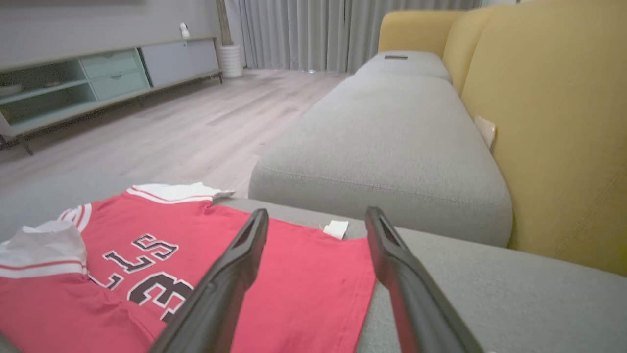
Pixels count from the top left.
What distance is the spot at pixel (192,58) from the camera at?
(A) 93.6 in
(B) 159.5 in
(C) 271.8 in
A
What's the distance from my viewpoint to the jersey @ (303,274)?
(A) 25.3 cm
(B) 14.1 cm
A
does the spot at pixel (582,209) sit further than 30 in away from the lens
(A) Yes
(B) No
B
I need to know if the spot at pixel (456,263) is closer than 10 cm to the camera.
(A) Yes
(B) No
B
